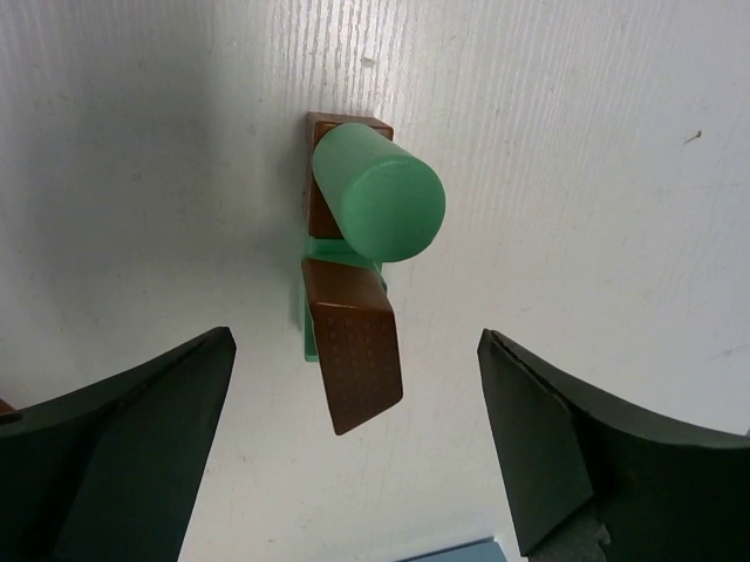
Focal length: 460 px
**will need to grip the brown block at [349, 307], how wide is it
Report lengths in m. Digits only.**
0.023

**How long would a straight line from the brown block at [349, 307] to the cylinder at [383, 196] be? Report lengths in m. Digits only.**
0.033

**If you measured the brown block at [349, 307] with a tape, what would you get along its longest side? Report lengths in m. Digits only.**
0.051

